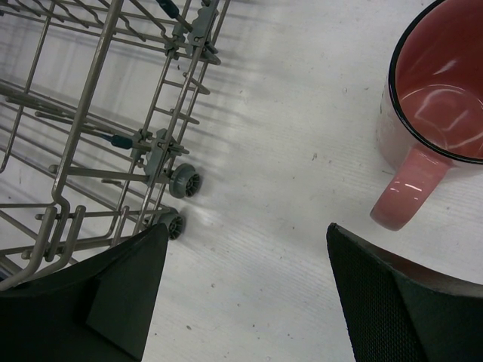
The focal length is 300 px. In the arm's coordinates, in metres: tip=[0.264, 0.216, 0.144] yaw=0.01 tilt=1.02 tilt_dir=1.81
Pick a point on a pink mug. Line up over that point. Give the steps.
Pink mug: at (430, 124)
Where the gripper would land: (297, 219)
Error right in the picture ~ 0.111 m
Error up in the picture ~ 0.077 m
Picture right, in the arm's axes = (cos(yaw), sin(yaw)) = (cos(0.01), sin(0.01)) = (1.000, 0.010)
Picture up, in the arm's axes = (-sin(yaw), cos(yaw)) = (-0.010, 1.000)
Move = error right * picture right + error up * picture up = 0.111 * (1.000, 0.010) + 0.077 * (-0.010, 1.000) = (0.110, 0.078) m
Goal = tip + move = (0.264, 0.216) + (0.110, 0.078) = (0.374, 0.294) m
Distance to move = sqrt(0.110**2 + 0.078**2) = 0.135 m
Already lined up (within 0.02 m)? 0.135 >= 0.02, so no
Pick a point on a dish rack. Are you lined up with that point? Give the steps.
Dish rack: at (113, 26)
Where the gripper would land: (297, 219)
Error right in the picture ~ -0.066 m
Error up in the picture ~ 0.106 m
Picture right, in the arm's axes = (cos(yaw), sin(yaw)) = (cos(0.01), sin(0.01)) = (1.000, 0.010)
Picture up, in the arm's axes = (-sin(yaw), cos(yaw)) = (-0.010, 1.000)
Move = error right * picture right + error up * picture up = -0.066 * (1.000, 0.010) + 0.106 * (-0.010, 1.000) = (-0.067, 0.105) m
Goal = tip + move = (0.264, 0.216) + (-0.067, 0.105) = (0.197, 0.321) m
Distance to move = sqrt((-0.067)**2 + 0.105**2) = 0.125 m
Lined up (within 0.02 m)? 0.125 >= 0.02, so no
